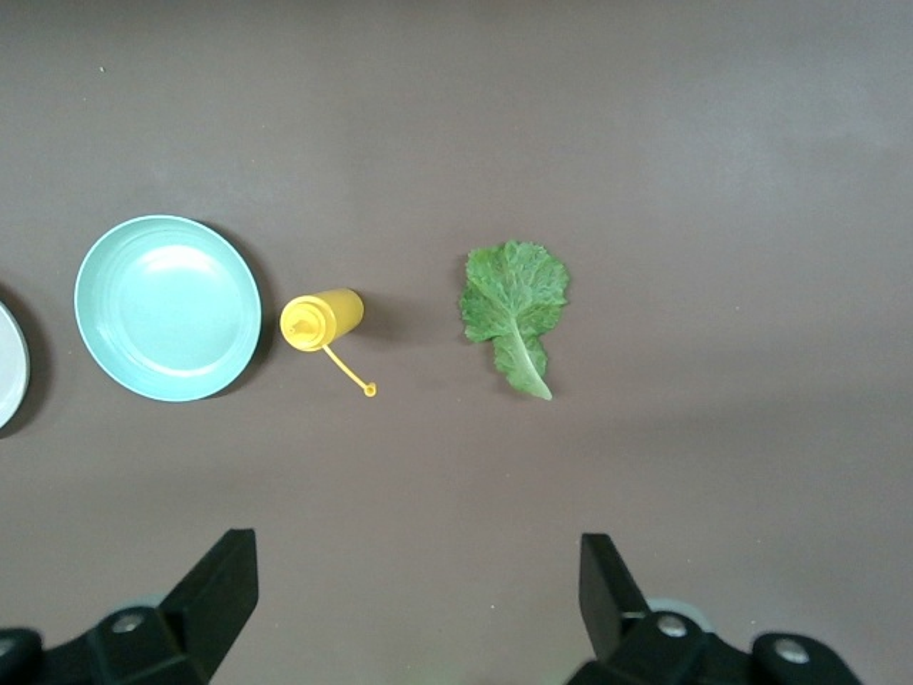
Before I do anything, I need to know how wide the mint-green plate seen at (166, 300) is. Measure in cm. approximately 20.1 cm
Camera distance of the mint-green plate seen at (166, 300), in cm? approximately 60.0 cm
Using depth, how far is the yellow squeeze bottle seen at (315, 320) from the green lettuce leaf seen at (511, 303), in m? approximately 0.216 m
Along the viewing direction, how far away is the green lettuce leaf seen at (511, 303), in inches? approximately 23.0 in
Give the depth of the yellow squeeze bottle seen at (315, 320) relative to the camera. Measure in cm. approximately 45.6 cm
